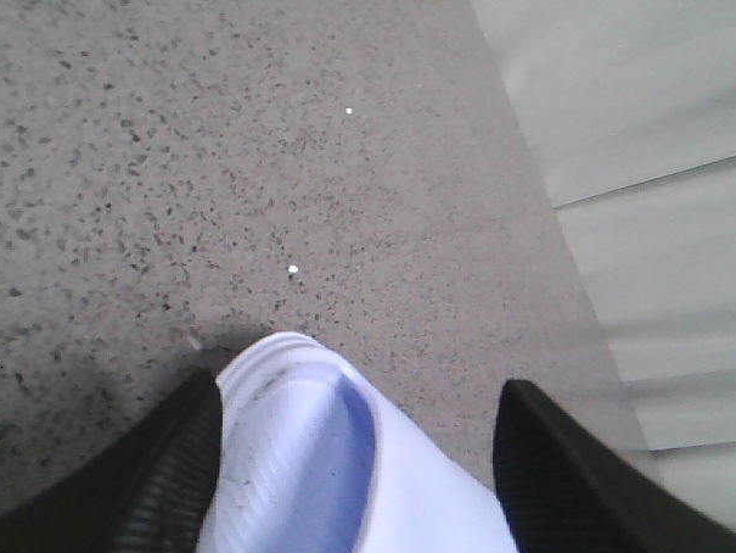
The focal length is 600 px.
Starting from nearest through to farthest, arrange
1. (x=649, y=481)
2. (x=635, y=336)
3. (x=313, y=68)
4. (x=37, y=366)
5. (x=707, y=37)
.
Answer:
(x=649, y=481)
(x=37, y=366)
(x=313, y=68)
(x=707, y=37)
(x=635, y=336)

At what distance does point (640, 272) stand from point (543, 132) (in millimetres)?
195

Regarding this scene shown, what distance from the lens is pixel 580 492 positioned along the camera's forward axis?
3.26 inches

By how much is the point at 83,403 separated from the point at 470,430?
229 mm

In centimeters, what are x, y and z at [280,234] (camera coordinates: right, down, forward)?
(-3.3, -1.6, 22.2)

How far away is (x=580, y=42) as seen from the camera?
506 mm

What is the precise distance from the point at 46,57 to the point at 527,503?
15.4 centimetres

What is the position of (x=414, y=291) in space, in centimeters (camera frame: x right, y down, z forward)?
(2.4, 0.8, 30.7)

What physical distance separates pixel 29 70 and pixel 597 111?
496 mm

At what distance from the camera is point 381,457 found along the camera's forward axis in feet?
0.562

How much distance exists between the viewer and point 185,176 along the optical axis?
18.7 centimetres

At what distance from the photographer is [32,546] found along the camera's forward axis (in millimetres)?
63

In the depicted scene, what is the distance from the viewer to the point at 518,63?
53.1 cm

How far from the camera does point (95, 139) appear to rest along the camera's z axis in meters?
0.162

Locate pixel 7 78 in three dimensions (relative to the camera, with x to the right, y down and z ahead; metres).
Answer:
(-0.087, -0.048, 0.144)

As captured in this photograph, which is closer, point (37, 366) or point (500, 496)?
point (500, 496)

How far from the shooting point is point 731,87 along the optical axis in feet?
1.637

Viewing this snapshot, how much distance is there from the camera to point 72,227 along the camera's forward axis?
152mm

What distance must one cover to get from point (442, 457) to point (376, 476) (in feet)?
0.158

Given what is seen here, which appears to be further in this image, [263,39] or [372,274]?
[372,274]

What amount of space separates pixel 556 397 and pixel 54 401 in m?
0.411

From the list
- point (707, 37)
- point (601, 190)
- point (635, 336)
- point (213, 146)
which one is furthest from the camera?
point (635, 336)

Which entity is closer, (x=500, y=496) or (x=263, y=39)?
(x=500, y=496)
